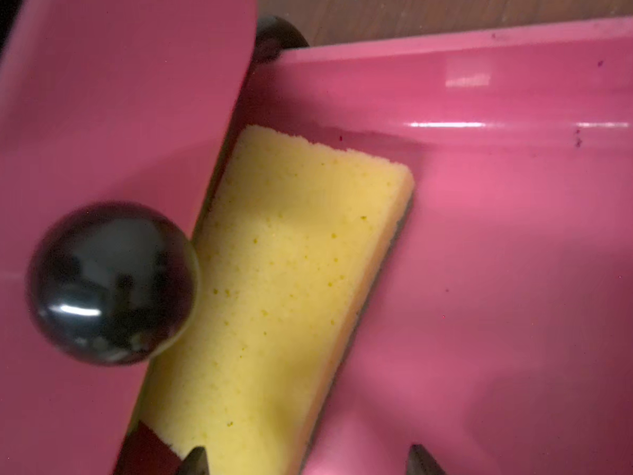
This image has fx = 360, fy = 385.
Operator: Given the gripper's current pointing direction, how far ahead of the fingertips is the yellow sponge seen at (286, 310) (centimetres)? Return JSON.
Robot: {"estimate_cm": 4.1}
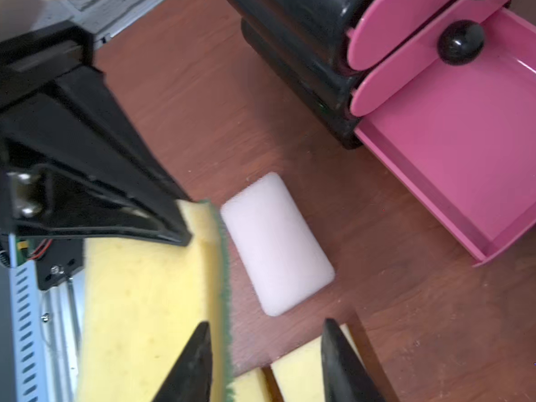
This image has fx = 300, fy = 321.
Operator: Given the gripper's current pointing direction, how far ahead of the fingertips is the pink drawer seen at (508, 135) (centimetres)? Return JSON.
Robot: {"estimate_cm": 19.8}
